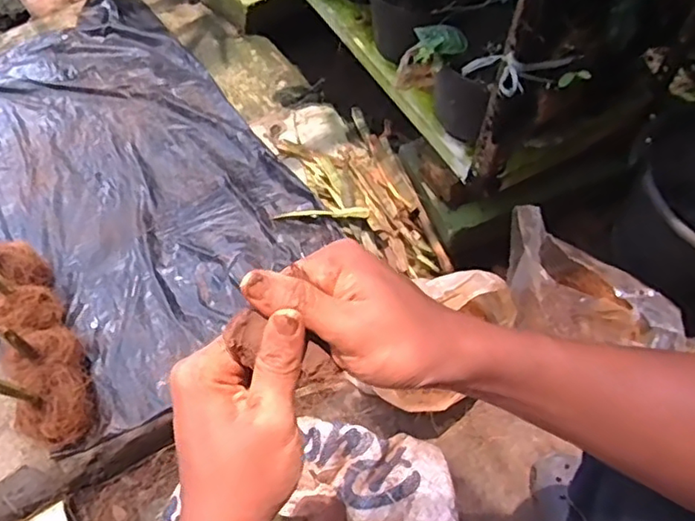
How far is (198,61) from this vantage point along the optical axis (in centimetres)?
128.7

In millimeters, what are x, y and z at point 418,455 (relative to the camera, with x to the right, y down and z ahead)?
(97, 266, 796)

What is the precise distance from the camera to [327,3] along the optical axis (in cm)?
114.0

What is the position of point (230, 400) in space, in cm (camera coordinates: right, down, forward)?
(-6.1, 7.3, 30.7)

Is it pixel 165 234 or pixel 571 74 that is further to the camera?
pixel 165 234

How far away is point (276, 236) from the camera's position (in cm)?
105.1

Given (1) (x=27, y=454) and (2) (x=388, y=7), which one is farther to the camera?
(2) (x=388, y=7)

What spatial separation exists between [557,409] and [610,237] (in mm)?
770

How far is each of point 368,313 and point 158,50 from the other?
3.873 feet

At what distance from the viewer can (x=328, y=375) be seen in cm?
32.5

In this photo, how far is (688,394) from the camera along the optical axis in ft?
1.119

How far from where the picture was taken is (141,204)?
1.097m

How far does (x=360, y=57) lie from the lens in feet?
3.586

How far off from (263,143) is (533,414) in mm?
918

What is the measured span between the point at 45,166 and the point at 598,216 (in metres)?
1.024

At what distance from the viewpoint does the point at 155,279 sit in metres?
1.013

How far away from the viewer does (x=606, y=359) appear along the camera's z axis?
344mm

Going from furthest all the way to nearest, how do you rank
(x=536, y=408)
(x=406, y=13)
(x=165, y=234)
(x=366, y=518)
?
(x=165, y=234) > (x=406, y=13) > (x=366, y=518) > (x=536, y=408)

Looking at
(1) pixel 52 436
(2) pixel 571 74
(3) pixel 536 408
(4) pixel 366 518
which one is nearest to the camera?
(3) pixel 536 408

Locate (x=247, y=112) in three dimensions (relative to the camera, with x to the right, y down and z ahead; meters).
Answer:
(-0.202, -0.297, 1.226)

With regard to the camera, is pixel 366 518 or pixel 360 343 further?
pixel 366 518

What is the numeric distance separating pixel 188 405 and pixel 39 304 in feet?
2.405

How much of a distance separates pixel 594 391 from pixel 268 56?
1.134m
